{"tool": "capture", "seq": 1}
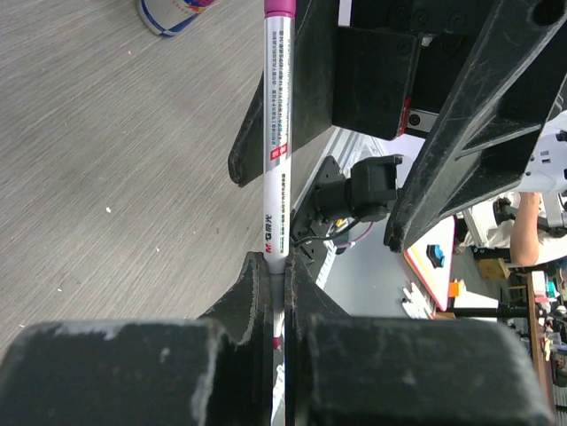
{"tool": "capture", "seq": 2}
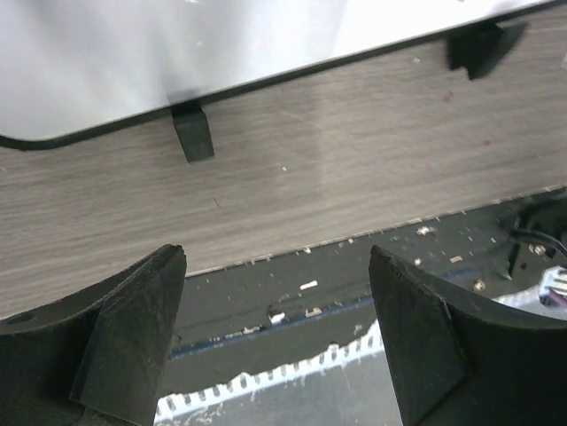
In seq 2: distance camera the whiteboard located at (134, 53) about 0.112 metres
